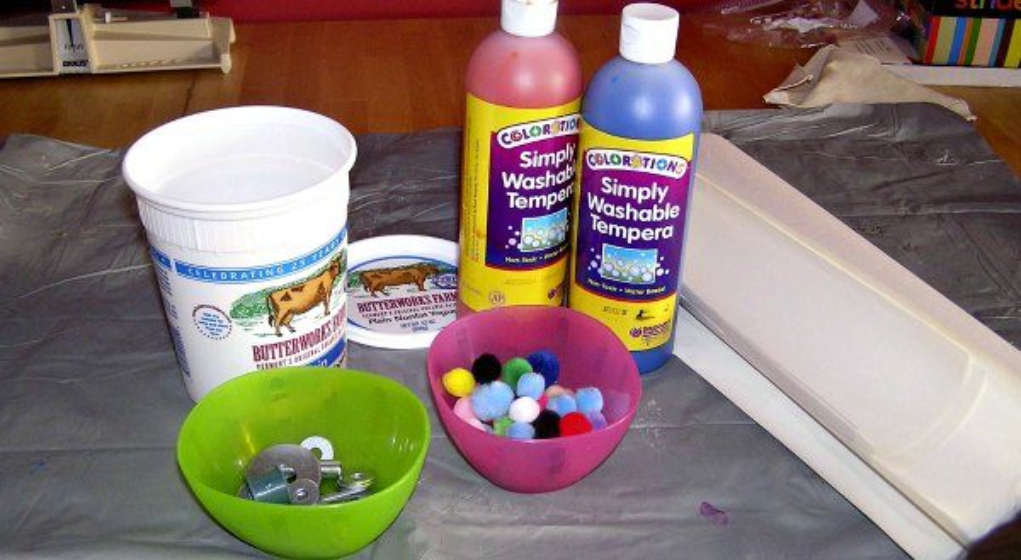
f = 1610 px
The white plastic tub near (x=247, y=237) is roughly 13.1 cm across.
The real width of the pink plastic bowl near (x=576, y=371) is roughly 11.2 cm.
The Euclidean distance from the white plastic tub near (x=247, y=237) to the white plastic lid near (x=400, y=290) measures 19.8 cm.
